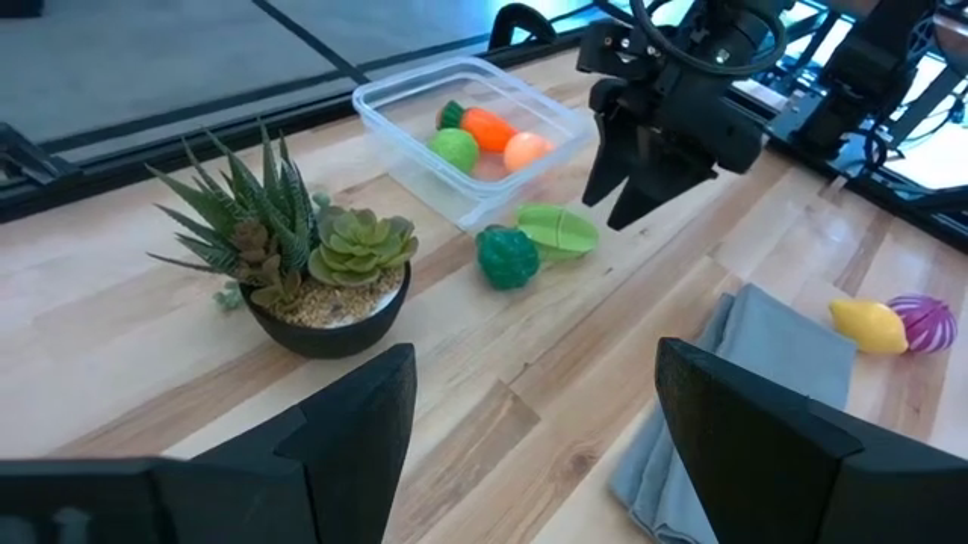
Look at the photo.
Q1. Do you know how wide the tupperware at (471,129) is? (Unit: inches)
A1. About 6.3 inches across.

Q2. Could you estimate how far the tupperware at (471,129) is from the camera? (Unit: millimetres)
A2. Around 493 millimetres.

